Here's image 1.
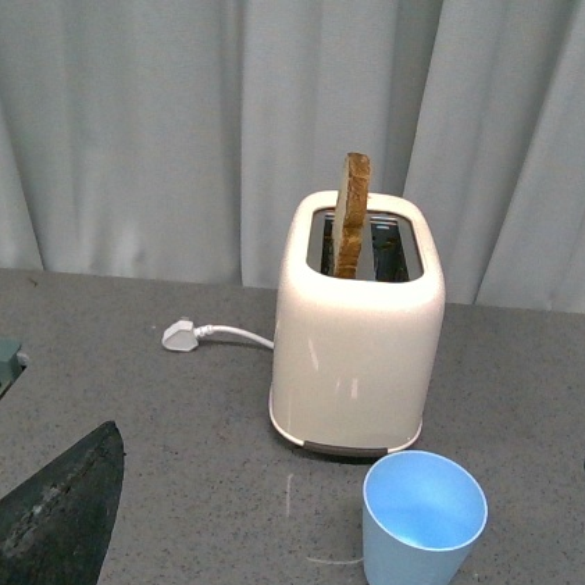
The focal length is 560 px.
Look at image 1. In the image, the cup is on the right.
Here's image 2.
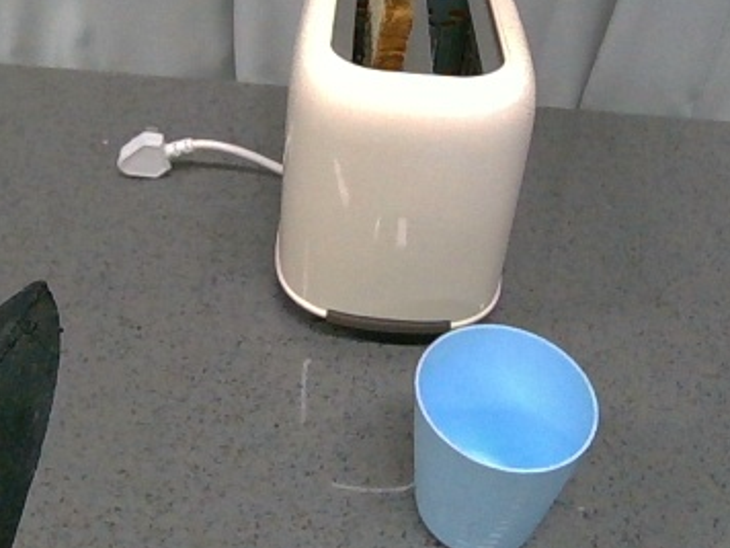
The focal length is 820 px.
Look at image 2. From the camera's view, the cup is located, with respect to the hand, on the right.
